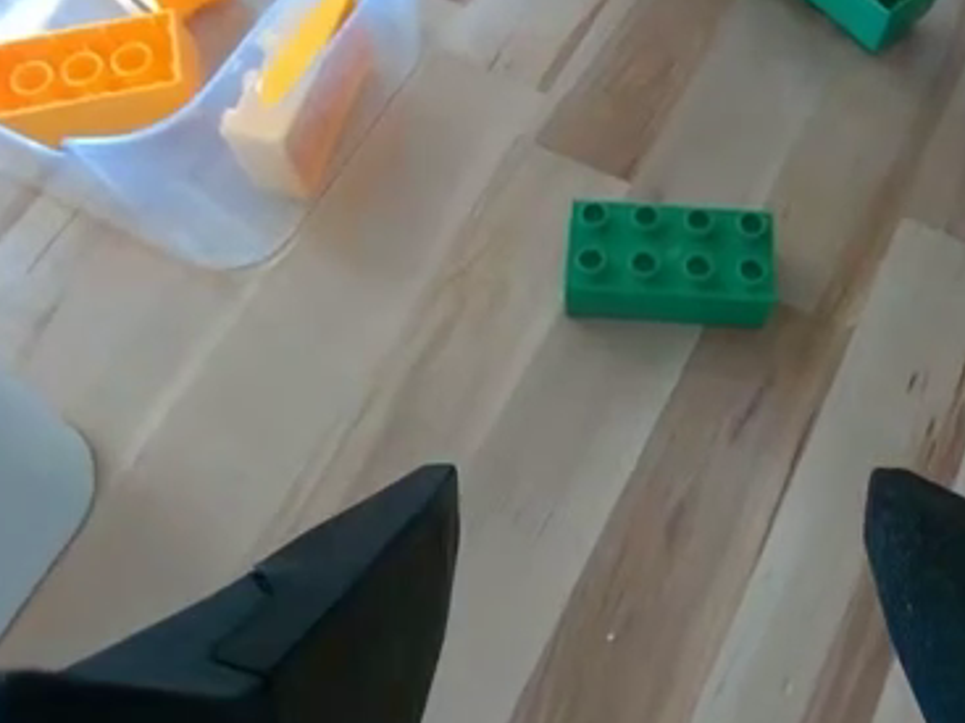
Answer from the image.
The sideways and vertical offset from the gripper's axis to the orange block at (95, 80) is 177 mm left and 48 mm up.
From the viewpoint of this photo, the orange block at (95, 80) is 278 mm away.
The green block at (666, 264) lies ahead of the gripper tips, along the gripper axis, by 160 mm.
